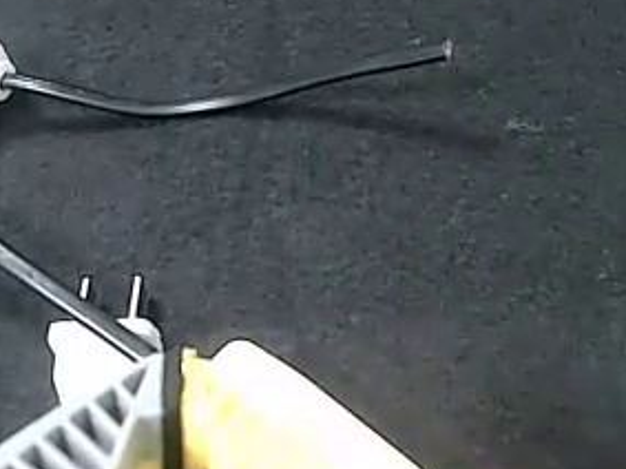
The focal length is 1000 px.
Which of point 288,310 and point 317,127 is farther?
point 317,127

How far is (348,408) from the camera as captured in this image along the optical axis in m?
0.209

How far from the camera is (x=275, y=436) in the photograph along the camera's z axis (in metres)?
0.111

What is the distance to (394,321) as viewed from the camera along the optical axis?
21.9 centimetres

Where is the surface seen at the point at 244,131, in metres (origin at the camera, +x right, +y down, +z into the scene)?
(-0.018, -0.027, 0.260)

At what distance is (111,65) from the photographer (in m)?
0.285

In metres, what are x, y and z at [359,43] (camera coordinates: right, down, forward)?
(0.012, -0.051, 0.271)

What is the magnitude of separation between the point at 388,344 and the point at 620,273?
5.0 centimetres

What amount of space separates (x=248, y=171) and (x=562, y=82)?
79 mm

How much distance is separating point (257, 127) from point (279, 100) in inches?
0.40

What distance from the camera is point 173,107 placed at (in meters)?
0.266

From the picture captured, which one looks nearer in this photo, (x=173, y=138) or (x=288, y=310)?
(x=288, y=310)

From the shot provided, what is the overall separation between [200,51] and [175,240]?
0.065 m

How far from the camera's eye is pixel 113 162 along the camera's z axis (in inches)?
10.35

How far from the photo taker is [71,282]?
0.795ft

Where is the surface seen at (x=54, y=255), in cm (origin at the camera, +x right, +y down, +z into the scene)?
(-6.5, 0.5, 24.8)

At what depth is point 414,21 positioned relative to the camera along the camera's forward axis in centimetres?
27.2

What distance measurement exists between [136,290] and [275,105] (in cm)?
6.6

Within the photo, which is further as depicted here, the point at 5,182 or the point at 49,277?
the point at 5,182

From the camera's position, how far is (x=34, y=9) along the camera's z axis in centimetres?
30.7

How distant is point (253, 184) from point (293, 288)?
33 mm
